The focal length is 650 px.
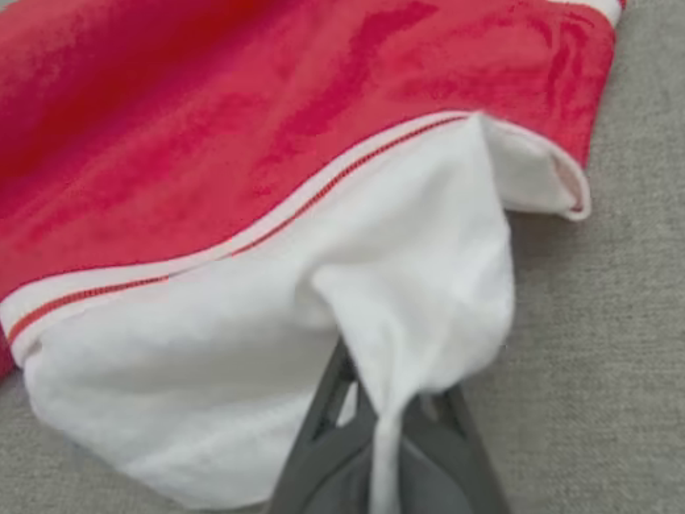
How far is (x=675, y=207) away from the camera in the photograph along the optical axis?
134 millimetres

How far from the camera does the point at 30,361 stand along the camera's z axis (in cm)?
13.8

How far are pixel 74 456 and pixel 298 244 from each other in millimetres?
96

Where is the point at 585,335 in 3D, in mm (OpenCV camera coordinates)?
(48, 16, 126)

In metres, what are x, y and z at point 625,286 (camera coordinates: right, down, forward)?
(0.057, 0.006, 0.129)

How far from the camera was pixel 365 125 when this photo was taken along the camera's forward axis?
0.179 m

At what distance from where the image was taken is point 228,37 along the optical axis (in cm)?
23.7

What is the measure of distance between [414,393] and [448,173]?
3.6 cm

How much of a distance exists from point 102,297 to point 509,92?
0.112m

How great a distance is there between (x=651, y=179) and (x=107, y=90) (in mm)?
179

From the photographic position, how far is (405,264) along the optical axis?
0.096 m

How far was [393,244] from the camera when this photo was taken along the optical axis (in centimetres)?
9.7

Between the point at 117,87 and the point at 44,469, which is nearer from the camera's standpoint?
the point at 44,469

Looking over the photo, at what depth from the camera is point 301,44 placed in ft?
0.732

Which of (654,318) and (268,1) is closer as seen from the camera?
(654,318)

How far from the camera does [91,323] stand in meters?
0.125

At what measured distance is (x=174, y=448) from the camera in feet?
0.421

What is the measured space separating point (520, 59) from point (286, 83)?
0.248 ft

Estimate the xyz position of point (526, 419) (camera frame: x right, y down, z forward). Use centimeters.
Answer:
(3.5, 3.1, 12.2)

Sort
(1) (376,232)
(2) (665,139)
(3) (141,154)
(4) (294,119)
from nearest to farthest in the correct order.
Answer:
(1) (376,232) < (2) (665,139) < (4) (294,119) < (3) (141,154)

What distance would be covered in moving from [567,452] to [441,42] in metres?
0.127

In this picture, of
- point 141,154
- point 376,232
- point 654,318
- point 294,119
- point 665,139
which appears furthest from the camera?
point 141,154

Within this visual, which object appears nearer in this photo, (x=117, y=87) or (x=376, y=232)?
(x=376, y=232)
